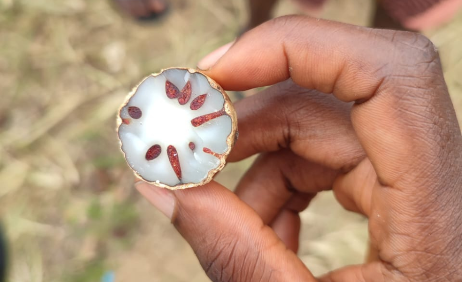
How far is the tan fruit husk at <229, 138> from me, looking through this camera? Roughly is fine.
17cm

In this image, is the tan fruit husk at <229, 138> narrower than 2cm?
no

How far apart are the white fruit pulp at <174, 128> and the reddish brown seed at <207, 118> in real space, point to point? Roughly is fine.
1cm

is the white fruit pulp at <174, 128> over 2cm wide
yes

